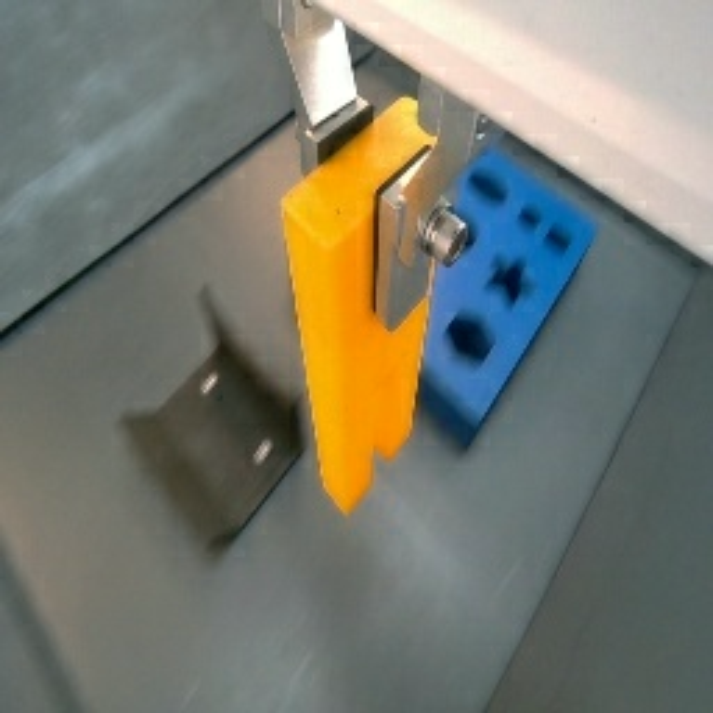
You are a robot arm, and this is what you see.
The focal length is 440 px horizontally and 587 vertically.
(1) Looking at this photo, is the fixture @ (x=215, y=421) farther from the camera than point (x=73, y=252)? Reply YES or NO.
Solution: NO
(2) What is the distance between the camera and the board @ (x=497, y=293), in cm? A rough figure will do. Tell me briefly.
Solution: Its depth is about 41 cm.
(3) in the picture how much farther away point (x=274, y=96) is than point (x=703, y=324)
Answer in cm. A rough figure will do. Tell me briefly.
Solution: Roughly 14 cm.
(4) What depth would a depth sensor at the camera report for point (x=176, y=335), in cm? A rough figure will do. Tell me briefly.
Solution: It's roughly 45 cm from the lens.
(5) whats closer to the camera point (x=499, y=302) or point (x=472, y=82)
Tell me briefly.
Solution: Closer: point (x=472, y=82)
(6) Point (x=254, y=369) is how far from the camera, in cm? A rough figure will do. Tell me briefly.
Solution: Estimated at 38 cm.
